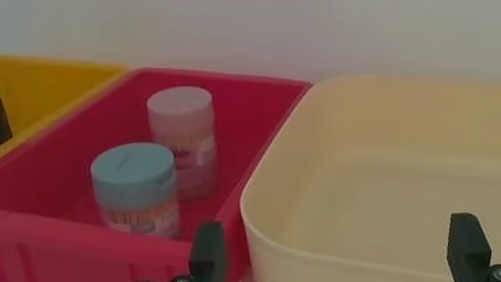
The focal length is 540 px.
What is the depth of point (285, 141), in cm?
38.6
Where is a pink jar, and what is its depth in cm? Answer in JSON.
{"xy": [180, 112], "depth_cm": 39.8}
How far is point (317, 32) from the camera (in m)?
0.528
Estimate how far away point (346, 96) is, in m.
0.479
